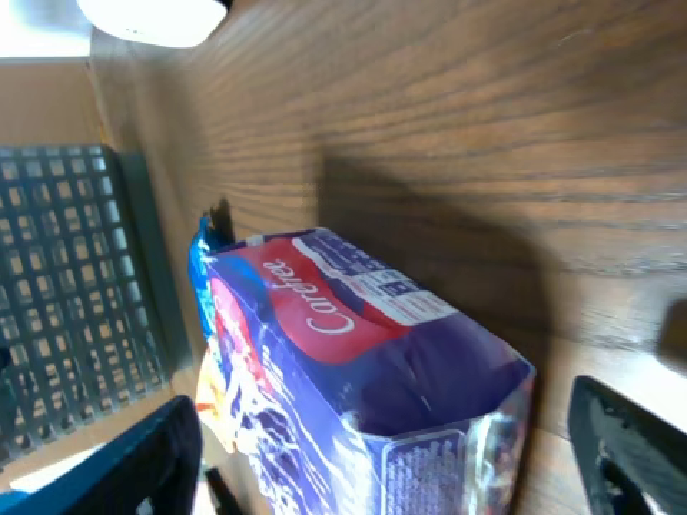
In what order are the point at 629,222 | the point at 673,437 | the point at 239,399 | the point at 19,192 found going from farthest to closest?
the point at 19,192, the point at 239,399, the point at 629,222, the point at 673,437

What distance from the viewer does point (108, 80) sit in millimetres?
725

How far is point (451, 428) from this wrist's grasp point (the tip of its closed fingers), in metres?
0.024

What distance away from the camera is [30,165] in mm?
564

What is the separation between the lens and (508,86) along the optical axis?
4.36 inches

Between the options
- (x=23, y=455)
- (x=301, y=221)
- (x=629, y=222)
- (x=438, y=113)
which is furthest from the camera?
(x=23, y=455)

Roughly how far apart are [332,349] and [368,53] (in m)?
0.099

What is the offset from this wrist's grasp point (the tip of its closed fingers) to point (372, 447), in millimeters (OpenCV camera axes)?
(1, 8, 9)

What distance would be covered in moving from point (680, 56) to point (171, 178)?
482 millimetres

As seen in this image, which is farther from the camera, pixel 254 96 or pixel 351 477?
pixel 254 96

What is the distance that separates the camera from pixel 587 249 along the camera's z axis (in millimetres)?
103

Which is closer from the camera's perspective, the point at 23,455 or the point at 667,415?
the point at 667,415

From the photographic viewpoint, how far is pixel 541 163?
0.354ft

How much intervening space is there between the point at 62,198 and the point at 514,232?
1.989ft

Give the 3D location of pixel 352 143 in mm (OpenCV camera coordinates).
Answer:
(4, -44, 178)

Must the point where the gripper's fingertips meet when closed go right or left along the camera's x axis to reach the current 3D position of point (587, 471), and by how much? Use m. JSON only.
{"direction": "right", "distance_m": 0.040}

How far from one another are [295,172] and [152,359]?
52.7 centimetres

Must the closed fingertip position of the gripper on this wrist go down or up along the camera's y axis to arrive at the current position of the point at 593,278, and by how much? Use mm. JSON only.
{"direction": "up", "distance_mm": 30}

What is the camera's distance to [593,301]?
10.5 centimetres

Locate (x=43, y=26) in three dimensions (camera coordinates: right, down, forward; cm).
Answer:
(-50.6, -39.1, 80.8)

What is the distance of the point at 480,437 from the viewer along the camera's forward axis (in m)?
0.111

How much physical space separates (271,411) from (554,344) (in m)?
0.092

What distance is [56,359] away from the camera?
600mm

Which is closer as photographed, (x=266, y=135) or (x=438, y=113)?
(x=438, y=113)

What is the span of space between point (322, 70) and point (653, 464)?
0.167 m

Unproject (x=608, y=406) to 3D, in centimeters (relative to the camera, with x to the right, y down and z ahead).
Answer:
(4.5, 2.6, 7.6)

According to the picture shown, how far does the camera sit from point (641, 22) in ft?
0.270
